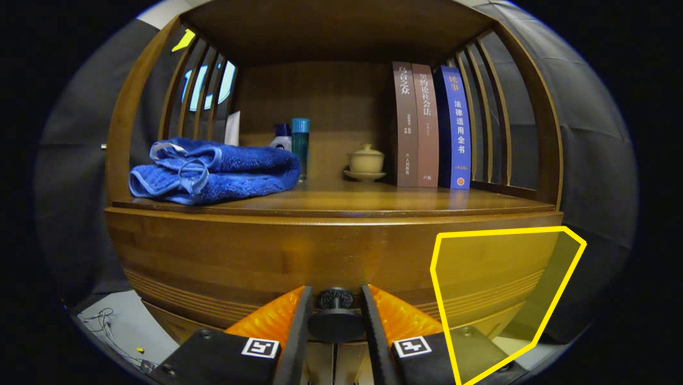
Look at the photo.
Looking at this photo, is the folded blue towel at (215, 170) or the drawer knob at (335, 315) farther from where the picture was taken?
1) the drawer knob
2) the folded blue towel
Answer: 2) the folded blue towel
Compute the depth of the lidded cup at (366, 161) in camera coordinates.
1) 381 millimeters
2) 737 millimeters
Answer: 1) 381 millimeters
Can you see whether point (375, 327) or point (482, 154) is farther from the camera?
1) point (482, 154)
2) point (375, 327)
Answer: 1) point (482, 154)
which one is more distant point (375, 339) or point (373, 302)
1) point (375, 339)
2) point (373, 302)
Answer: 2) point (373, 302)
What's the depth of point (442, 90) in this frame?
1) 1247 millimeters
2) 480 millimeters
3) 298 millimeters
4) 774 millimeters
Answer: 3) 298 millimeters
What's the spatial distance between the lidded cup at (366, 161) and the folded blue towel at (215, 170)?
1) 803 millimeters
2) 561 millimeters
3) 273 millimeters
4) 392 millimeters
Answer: 3) 273 millimeters
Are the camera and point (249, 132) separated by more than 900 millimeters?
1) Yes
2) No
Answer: 2) No
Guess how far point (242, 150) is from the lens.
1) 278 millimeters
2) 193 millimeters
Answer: 2) 193 millimeters
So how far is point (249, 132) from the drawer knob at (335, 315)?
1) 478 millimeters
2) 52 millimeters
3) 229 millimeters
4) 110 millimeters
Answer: 1) 478 millimeters
